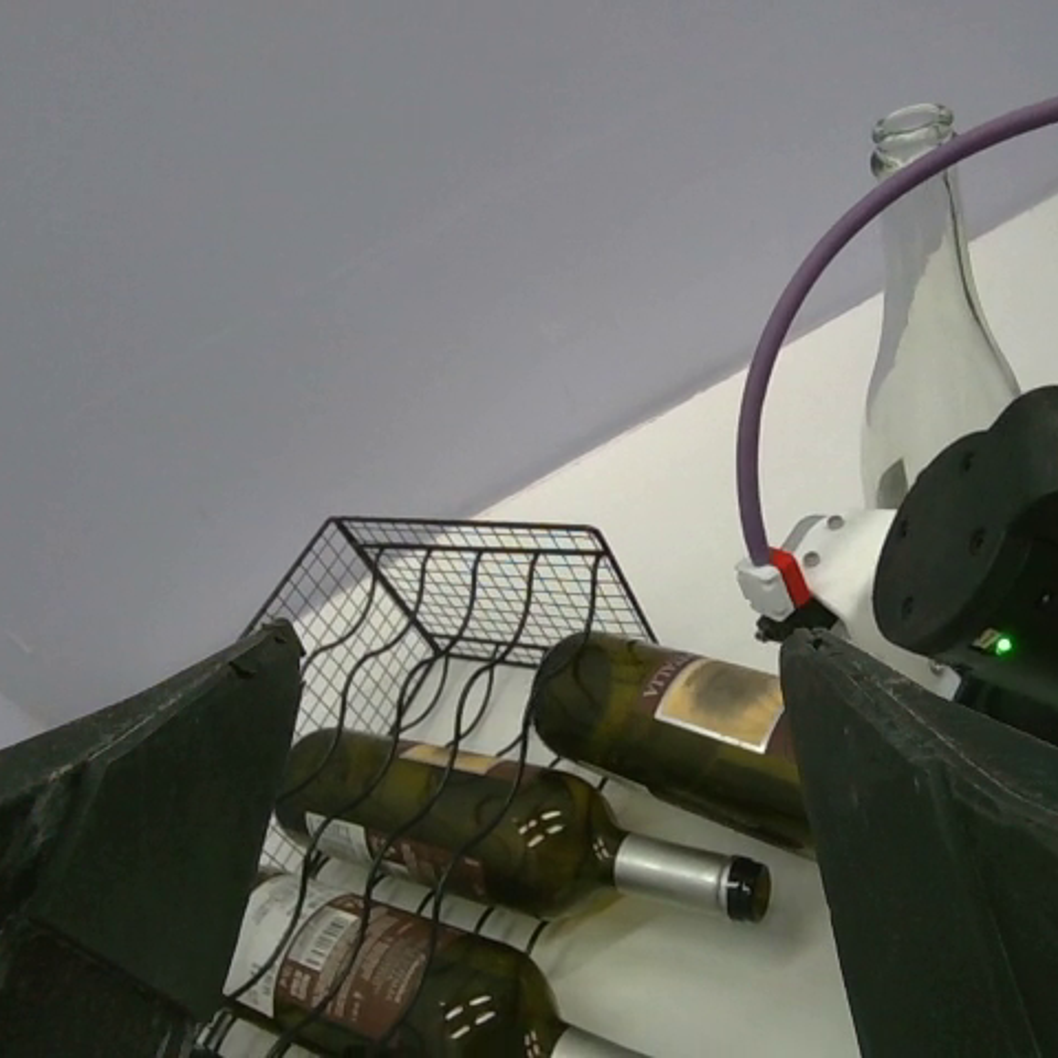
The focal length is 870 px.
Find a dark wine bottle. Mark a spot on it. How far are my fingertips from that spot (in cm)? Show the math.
Where the fingertips would meet: at (543, 648), depth ≈ 14.9 cm
Dark wine bottle: at (686, 726), depth ≈ 40.2 cm
Ahead = object depth - fingertip depth = 40.2 - 14.9 = 25.3 cm
Right of the fingertips ≈ 5.6 cm
Down from the fingertips ≈ 6.8 cm
Distance = √(ahead² + right² + down²) = √(25.3² + 5.6² + 6.8²) = 26.8 cm
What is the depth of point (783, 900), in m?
0.43
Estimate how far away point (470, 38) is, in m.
0.57
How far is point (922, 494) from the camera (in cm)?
23.0
